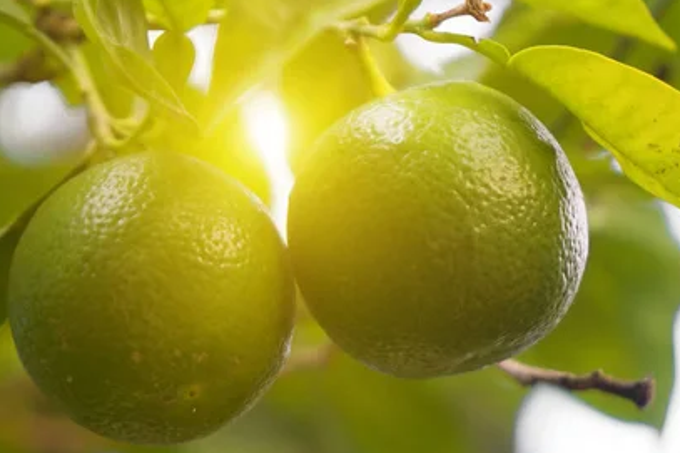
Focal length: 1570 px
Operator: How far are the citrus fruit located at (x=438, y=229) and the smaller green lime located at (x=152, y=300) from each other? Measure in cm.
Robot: 6.1
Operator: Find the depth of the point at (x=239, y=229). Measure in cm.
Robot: 33.5
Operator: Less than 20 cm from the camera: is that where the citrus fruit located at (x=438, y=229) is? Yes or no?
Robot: No
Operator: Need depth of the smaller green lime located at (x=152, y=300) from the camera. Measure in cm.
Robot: 32.4
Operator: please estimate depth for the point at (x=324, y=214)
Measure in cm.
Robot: 33.6
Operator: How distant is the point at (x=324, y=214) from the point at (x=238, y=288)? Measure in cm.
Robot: 2.5
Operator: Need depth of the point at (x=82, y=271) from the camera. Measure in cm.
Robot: 32.7
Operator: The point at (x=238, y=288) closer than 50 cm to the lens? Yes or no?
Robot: Yes
